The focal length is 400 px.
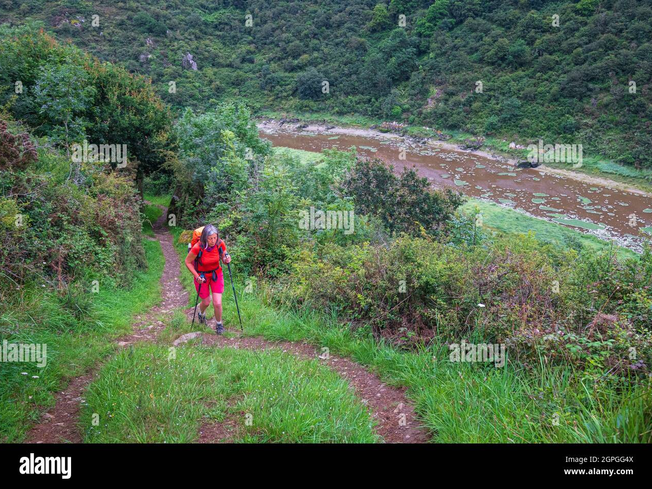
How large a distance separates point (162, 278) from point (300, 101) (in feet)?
176

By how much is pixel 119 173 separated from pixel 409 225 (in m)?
11.4

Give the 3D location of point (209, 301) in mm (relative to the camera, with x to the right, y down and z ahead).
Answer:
(-1928, 939, 6657)

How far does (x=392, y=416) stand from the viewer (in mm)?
3781

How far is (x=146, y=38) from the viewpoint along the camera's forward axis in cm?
6052

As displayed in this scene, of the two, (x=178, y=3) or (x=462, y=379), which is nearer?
(x=462, y=379)

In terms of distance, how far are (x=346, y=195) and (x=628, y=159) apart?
89.0 feet

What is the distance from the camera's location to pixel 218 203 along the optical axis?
42.6ft

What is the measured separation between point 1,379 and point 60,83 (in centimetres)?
1269

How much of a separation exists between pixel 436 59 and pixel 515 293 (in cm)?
5827

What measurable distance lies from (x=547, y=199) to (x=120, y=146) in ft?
85.6

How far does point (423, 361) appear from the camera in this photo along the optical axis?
4413 millimetres

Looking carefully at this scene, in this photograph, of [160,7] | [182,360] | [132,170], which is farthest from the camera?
[160,7]

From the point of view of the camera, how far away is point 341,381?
4269mm

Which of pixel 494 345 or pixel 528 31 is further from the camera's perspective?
pixel 528 31

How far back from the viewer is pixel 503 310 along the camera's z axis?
458cm

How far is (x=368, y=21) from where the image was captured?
71374 mm

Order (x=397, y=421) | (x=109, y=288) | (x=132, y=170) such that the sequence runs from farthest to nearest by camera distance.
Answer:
(x=132, y=170) > (x=109, y=288) > (x=397, y=421)

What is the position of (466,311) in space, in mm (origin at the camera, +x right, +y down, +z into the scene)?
(1721, 826, 4921)

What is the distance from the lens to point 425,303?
553cm

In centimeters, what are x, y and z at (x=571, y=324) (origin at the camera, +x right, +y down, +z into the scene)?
(261, 85, 426)

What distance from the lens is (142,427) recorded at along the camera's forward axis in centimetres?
322

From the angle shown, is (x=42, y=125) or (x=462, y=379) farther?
(x=42, y=125)
